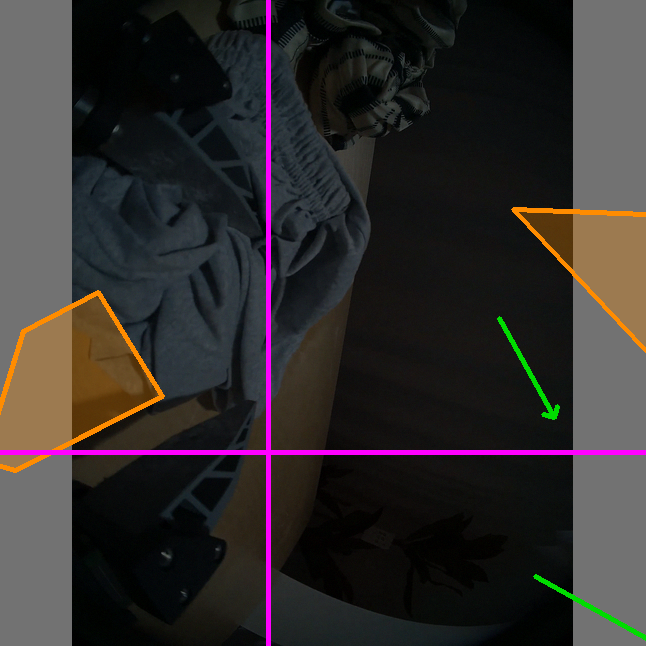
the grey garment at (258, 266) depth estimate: 0.116 m
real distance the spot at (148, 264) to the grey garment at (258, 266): 0.050 m
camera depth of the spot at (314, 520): 0.984 m
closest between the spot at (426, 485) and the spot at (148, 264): the spot at (148, 264)
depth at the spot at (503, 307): 0.762 m
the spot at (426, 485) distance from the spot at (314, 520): 0.543 m
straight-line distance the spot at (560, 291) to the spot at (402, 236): 0.552 m
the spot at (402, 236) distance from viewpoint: 0.831 m
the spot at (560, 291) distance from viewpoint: 0.665 m
